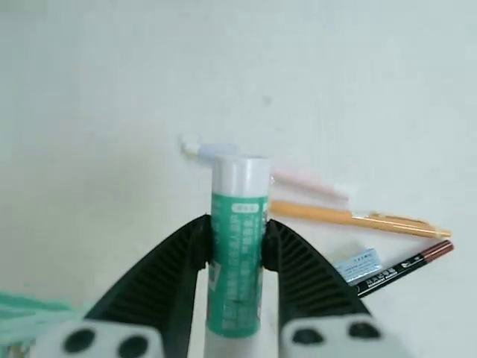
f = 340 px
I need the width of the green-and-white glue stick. The green-and-white glue stick is roughly 1.8 cm across.
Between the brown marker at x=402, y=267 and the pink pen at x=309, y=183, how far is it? The Euclidean distance from the pink pen at x=309, y=183 to the brown marker measures 9.6 cm.
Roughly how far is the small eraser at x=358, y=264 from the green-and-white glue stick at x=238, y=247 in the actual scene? The direct distance between the small eraser and the green-and-white glue stick works out to 16.5 cm.
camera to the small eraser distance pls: Relative to the camera, the small eraser sits at a depth of 26.1 cm.
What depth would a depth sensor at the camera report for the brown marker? The camera is separated from the brown marker by 25.9 cm.
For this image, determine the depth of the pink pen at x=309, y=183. The camera is separated from the pink pen at x=309, y=183 by 28.0 cm.
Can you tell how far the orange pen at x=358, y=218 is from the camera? In camera coordinates, the orange pen at x=358, y=218 has a depth of 27.2 cm.
